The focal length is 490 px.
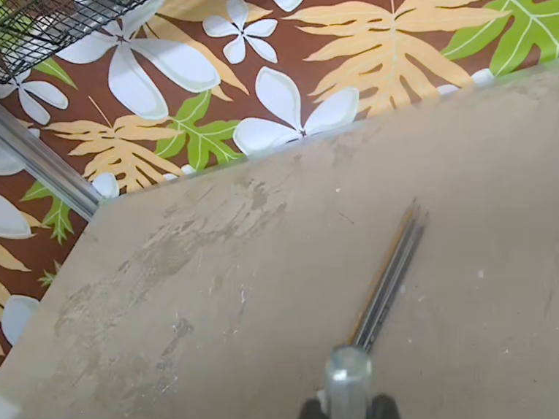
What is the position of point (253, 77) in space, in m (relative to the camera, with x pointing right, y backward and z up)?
(-0.031, -0.667, 0.172)

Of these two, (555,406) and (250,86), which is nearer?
(555,406)

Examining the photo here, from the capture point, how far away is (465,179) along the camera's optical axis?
1.549 ft

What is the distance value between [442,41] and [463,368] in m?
0.348

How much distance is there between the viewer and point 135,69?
0.719 meters

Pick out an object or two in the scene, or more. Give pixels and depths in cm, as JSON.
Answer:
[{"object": "short smoky-translucent plastic tube cap", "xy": [345, 372], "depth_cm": 9.7}]

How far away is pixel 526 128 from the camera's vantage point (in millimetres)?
461

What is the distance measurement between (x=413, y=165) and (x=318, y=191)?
124 mm

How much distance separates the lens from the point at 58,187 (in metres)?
0.940

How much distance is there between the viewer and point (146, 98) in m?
0.754

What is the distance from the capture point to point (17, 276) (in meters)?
0.884

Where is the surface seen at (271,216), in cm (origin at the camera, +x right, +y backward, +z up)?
(-0.6, -62.3, -0.5)

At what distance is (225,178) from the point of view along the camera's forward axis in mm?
744

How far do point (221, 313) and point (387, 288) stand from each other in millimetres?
203

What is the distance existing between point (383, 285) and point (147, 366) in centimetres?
29.3

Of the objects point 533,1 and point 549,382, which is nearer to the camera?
point 549,382

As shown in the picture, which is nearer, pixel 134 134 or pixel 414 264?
pixel 414 264

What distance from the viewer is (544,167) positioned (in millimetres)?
425
